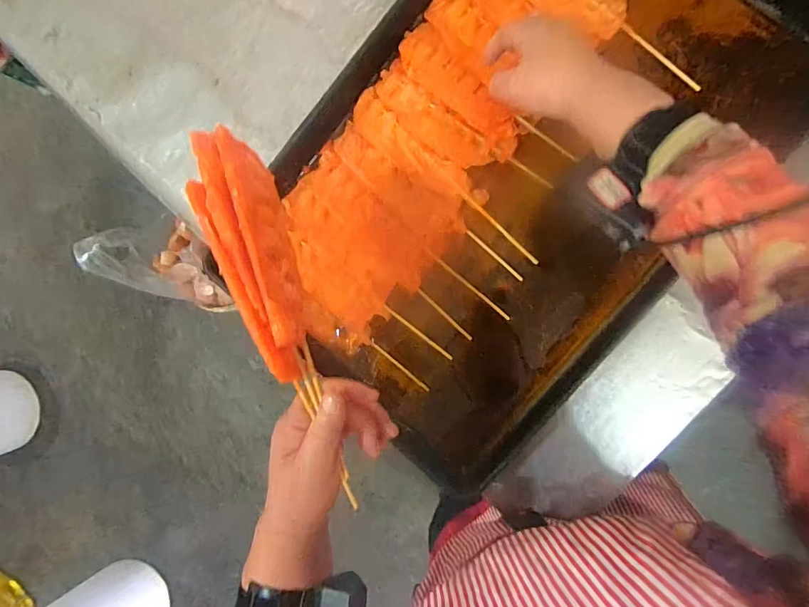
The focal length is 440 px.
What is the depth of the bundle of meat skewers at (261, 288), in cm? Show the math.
Edge pixels: (198, 131), (314, 417)
Actual span ≈ 23.0 cm
Span in the image = sqrt((314 - 198)^2 + (417 - 131)^2) = 309 px
Distance = focal length * actual span / span in the image = 440 * 23.0 / 309 = 32.8 cm
